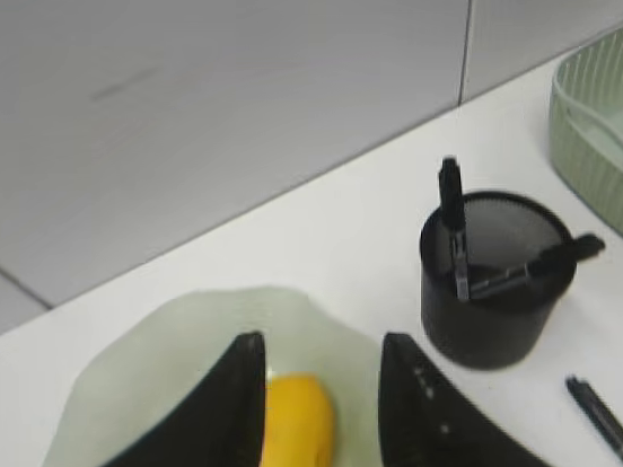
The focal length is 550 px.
Q: Depth check: is the spot at pixel 376,294 in front of the spot at pixel 236,349 from the camera's point of view? Answer in JSON.
A: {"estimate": false}
Q: Not the pixel distance, the real one: how far is the spot at pixel 376,294 from the spot at pixel 426,80 in inches? Roughly is fine. Answer in JSON.
A: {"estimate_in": 7}
Q: For the log: distance between the spot at pixel 236,349 and the spot at pixel 473,124 in inches? Roughly is fine. Answer in JSON.
A: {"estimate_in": 17}
Q: Checking: how far is the spot at pixel 426,80 from my camera right now in inches? Roughly is fine. Answer in JSON.
A: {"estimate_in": 18}
